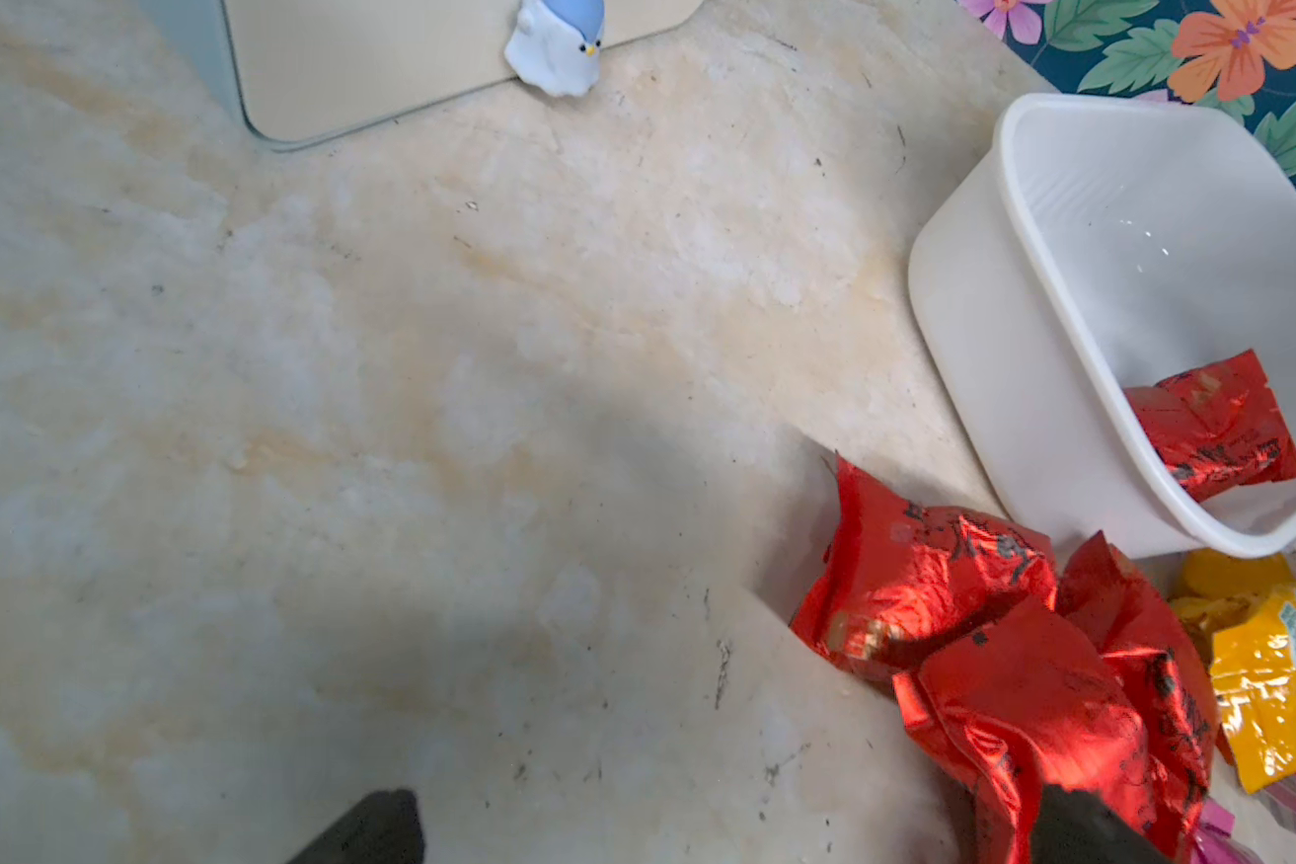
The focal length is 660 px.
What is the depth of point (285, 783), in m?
0.130
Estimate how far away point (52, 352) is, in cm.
13.7
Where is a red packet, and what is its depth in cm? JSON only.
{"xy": [1216, 430], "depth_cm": 25.8}
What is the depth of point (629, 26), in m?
0.235
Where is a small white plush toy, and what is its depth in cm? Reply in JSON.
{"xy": [551, 51], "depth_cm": 19.1}
